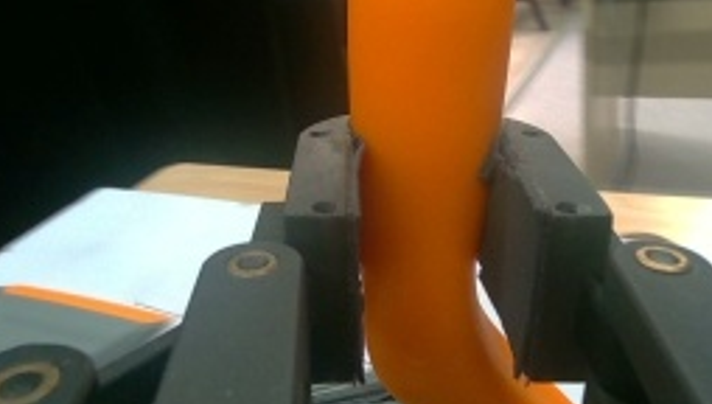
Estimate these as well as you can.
What depth does the camera see the handle at (427, 93) at?
=> 0.09 m
I'd like the distance from the camera to the point at (643, 172).
=> 1.62 m
Estimate the distance between the camera and the point at (102, 166).
=> 1.47 m
